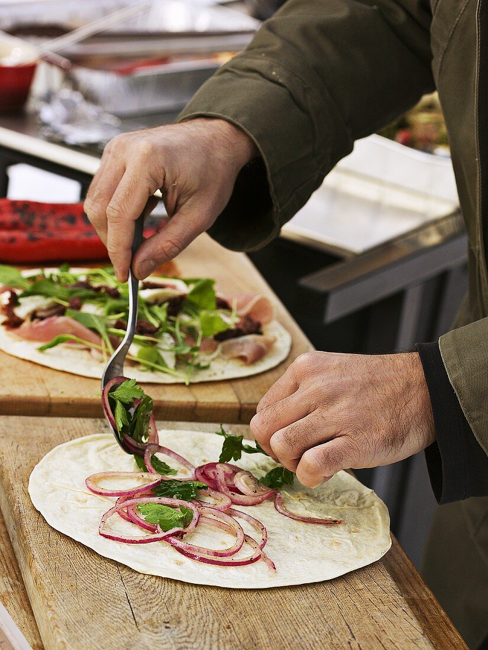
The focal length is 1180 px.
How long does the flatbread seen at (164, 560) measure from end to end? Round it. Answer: 9 in
